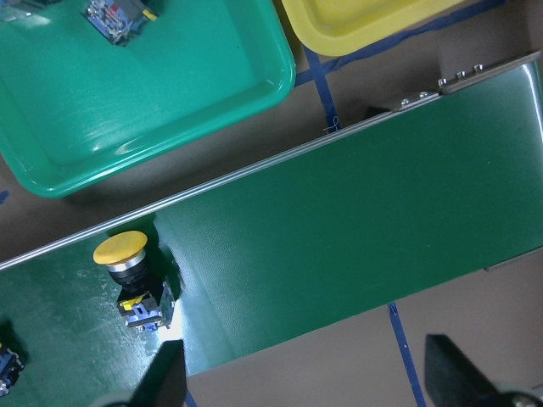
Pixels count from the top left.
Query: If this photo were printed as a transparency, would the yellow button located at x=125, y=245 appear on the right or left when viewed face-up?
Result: left
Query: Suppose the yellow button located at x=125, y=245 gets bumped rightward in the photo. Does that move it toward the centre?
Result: yes
